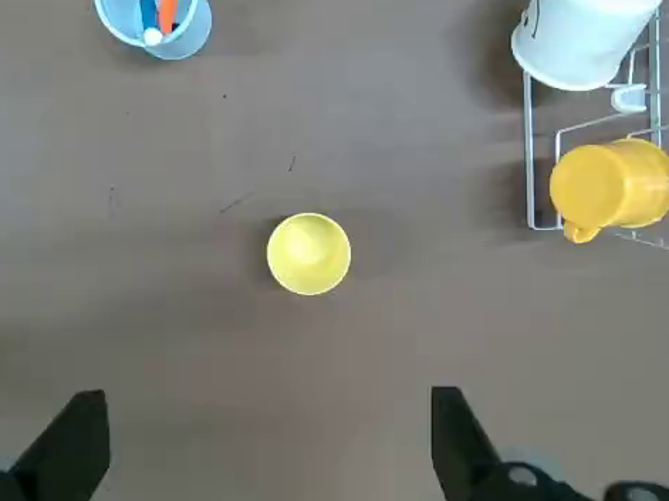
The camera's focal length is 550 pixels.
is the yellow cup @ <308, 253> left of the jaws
no
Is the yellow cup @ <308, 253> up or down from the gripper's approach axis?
down
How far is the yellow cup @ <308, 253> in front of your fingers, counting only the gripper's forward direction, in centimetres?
roughly 39.9 cm
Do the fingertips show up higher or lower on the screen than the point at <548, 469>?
higher
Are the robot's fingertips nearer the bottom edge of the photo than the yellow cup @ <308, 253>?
yes
